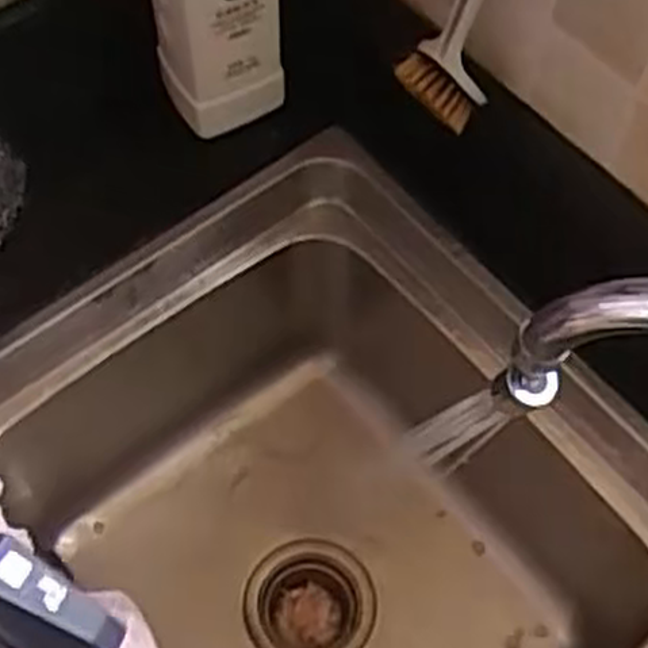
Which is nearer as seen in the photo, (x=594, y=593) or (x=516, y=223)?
(x=516, y=223)

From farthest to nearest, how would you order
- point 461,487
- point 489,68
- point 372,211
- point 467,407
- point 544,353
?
point 461,487 > point 372,211 > point 489,68 > point 467,407 > point 544,353

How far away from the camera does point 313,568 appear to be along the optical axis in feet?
3.114

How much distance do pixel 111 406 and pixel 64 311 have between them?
0.207 m

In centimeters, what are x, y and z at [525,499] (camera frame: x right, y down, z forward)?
(17.0, 14.8, 90.4)

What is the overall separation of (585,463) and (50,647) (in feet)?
1.412

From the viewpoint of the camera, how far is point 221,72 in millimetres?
777

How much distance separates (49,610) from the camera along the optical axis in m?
0.458

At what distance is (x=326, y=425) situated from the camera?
959 mm

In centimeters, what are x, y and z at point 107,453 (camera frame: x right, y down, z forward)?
(-19.3, 11.5, 95.3)

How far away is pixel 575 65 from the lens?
26.47 inches

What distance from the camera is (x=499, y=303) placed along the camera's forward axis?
0.777m

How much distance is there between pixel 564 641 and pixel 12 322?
51.0 centimetres

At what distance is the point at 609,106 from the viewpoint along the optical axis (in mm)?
664

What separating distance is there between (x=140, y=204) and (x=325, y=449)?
0.889 feet

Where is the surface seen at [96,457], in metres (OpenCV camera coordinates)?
(-0.202, 0.119, 0.951)

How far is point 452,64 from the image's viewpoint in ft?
2.287

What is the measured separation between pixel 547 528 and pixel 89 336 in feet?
1.353

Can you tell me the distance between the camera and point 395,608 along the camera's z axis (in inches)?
35.55

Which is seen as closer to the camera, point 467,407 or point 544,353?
point 544,353

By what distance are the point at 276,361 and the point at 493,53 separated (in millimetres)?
367

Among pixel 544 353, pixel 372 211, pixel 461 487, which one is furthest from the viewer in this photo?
pixel 461 487

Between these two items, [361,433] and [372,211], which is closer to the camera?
[372,211]
